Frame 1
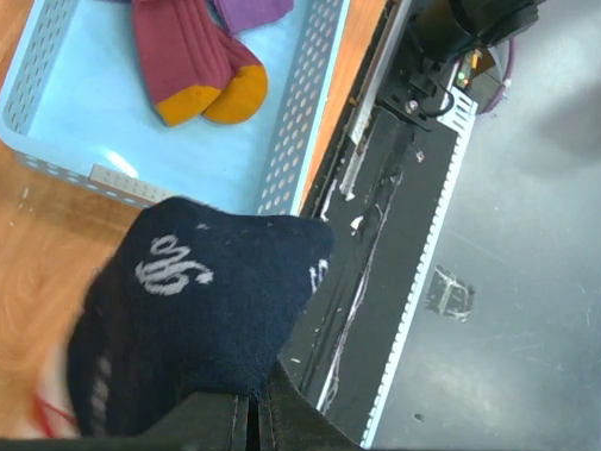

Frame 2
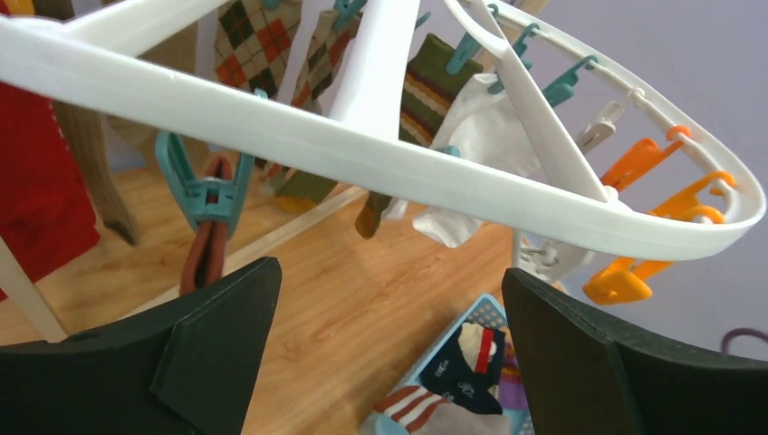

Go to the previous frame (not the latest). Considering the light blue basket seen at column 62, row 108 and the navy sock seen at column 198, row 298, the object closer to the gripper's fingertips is the navy sock.
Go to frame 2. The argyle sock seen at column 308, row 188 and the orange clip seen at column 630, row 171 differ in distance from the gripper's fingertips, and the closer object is the orange clip.
